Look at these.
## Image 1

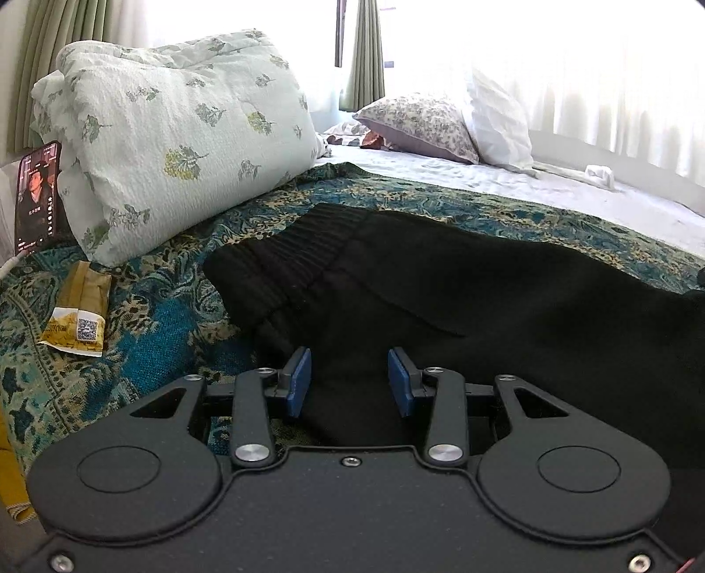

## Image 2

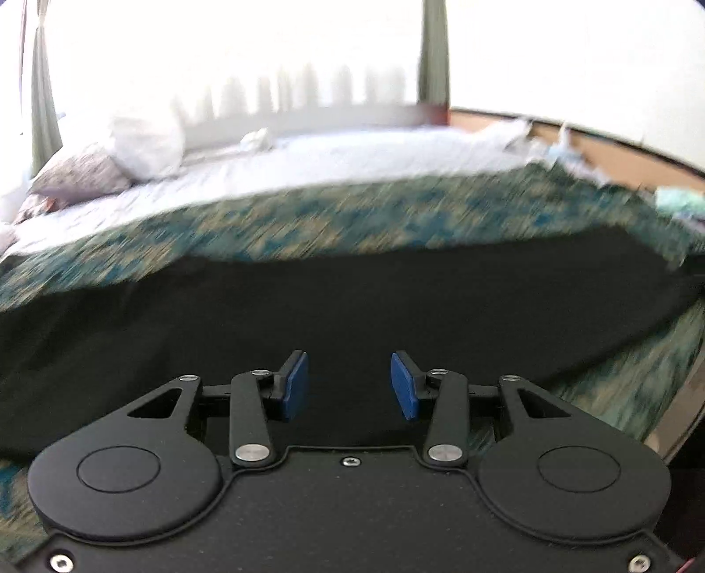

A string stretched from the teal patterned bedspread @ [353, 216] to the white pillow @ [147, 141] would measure 85.1 cm.
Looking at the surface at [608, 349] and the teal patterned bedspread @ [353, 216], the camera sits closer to the surface at [608, 349].
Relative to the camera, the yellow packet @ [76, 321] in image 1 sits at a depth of 15.2 cm.
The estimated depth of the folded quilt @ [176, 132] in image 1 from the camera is 29.2 cm.
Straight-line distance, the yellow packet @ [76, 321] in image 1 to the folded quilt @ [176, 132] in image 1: 23.0 cm.
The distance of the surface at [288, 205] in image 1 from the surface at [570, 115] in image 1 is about 153.1 cm.
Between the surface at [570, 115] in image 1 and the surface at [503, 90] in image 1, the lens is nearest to the surface at [503, 90] in image 1.
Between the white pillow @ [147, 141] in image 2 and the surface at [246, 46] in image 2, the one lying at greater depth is the surface at [246, 46] in image 2.
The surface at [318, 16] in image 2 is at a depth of 133.8 cm.
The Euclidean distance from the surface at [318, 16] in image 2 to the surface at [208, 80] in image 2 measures 67.4 cm.
